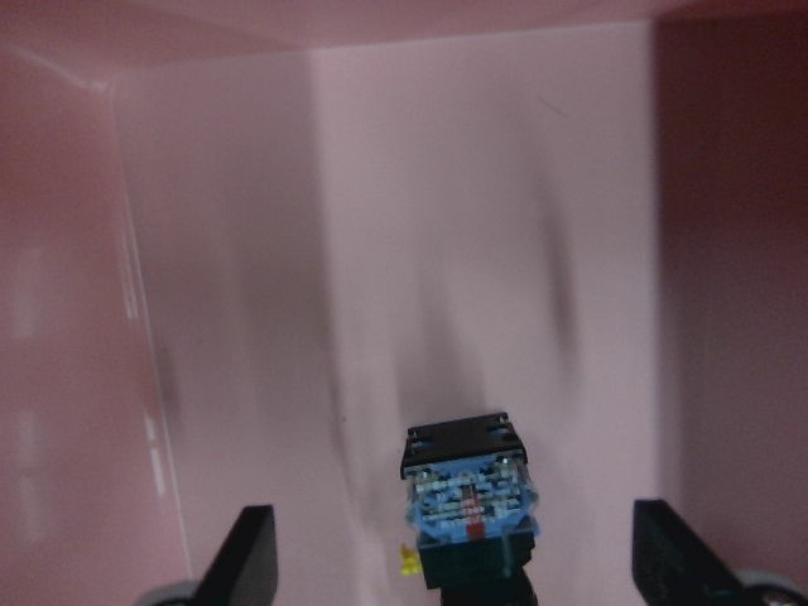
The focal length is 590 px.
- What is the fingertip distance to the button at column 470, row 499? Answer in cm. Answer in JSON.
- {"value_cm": 0.7}
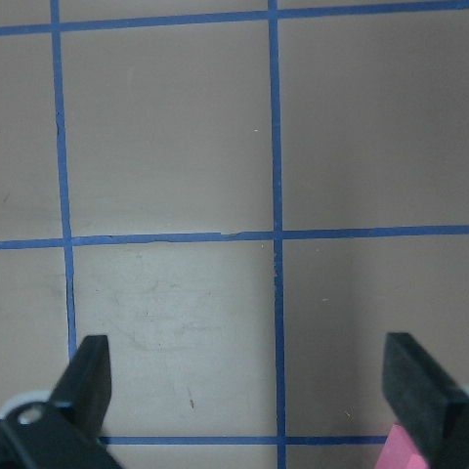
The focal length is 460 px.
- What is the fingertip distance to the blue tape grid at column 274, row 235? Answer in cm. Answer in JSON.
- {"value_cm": 35.3}
